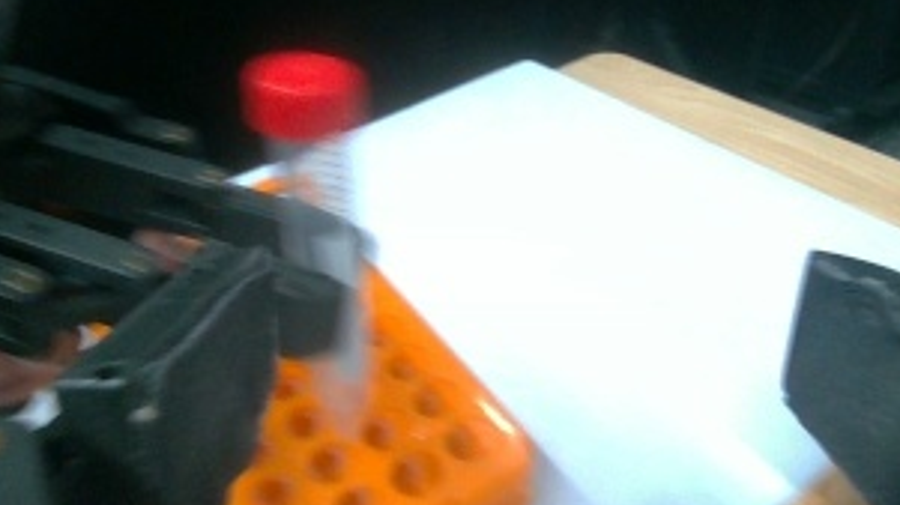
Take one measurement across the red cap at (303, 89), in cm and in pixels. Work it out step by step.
Actual size ≈ 1.7 cm
Endpoints: (303, 52), (303, 141)
Apparent size = 141 - 52 = 89 px
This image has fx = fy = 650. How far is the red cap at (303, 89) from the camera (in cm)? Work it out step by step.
Distance from the camera = focal length * actual size / apparent size = 650 * 1.7 / 89 = 12.4 cm
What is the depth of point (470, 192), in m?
0.438
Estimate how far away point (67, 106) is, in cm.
18.1
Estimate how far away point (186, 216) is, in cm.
17.4
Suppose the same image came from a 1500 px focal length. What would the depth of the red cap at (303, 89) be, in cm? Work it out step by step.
Distance from the camera = focal length * actual size / apparent size = 1500 * 1.7 / 89 = 28.7 cm
